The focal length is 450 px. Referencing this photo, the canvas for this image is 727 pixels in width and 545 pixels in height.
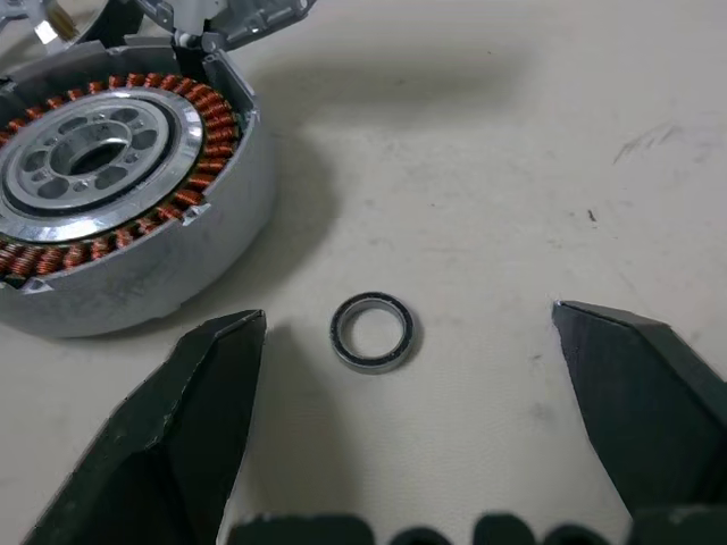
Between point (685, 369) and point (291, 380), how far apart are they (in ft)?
0.24

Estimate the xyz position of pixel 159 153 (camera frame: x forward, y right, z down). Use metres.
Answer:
(0.114, -0.051, -0.031)

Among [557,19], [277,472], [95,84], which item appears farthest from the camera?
[557,19]

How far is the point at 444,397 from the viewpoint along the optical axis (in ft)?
0.32

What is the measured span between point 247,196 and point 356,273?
34mm

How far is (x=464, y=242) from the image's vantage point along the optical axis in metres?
0.12

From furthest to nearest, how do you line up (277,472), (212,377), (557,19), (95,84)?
(557,19)
(95,84)
(277,472)
(212,377)

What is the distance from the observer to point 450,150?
0.14 meters

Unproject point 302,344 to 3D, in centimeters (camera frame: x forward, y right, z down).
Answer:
(10.8, -1.3, 1.7)

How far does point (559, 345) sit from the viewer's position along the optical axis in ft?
0.34

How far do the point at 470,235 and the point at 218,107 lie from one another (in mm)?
79

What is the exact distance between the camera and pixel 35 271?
0.334 feet

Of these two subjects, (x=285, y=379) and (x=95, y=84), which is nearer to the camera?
(x=285, y=379)

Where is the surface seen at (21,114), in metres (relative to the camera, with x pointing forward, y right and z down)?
(0.134, -0.102, -0.048)

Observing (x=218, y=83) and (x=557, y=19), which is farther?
(x=557, y=19)

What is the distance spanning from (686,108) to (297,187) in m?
0.12

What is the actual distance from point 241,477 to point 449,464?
0.04 m

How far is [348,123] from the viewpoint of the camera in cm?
15.0

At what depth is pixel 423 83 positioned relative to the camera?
157 mm

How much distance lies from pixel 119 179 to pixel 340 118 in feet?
0.24

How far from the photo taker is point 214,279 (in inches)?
4.38

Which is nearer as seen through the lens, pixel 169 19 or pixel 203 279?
pixel 203 279

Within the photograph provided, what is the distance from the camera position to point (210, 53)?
0.13 metres
